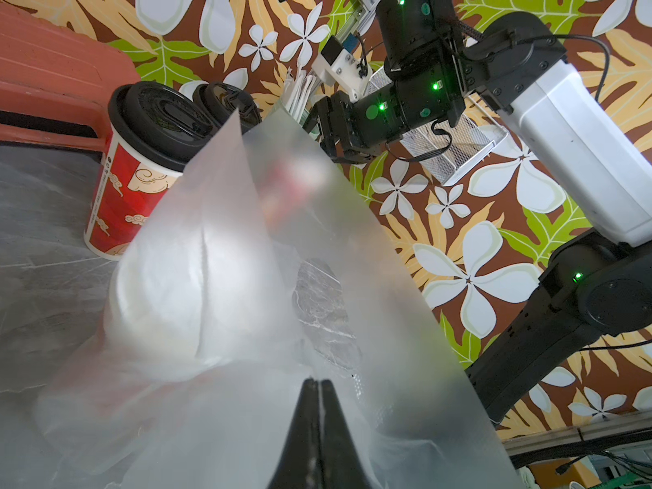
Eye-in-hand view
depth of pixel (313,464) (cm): 6.3
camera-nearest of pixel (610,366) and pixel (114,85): pixel (114,85)
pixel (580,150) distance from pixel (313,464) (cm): 32.6
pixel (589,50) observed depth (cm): 52.0
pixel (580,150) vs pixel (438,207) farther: pixel (438,207)
